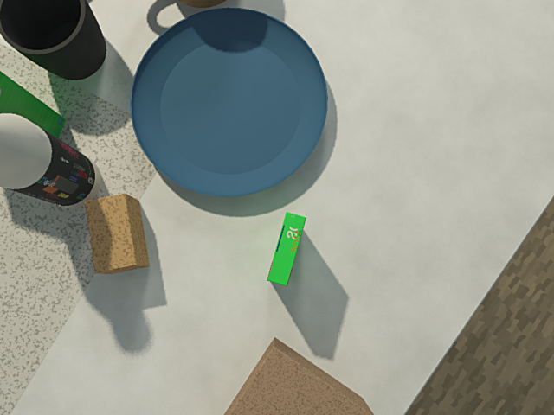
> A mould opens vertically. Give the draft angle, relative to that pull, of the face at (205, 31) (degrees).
63°
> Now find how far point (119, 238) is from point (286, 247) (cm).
15.0 cm
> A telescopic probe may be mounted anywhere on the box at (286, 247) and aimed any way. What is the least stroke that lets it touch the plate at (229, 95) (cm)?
3.3 cm
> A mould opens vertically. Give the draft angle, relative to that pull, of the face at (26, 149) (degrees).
22°
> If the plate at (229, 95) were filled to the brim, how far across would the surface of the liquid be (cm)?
18.7 cm
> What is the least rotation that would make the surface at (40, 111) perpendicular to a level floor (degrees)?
0°
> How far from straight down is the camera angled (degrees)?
8°
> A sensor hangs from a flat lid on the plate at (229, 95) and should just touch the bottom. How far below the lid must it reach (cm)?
1.7 cm
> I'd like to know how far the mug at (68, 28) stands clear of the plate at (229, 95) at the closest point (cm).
4.0 cm
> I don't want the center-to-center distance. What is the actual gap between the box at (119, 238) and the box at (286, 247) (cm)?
11.4 cm
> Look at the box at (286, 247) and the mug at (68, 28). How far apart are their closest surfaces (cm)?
23.8 cm
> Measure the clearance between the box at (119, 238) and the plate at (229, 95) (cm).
3.4 cm
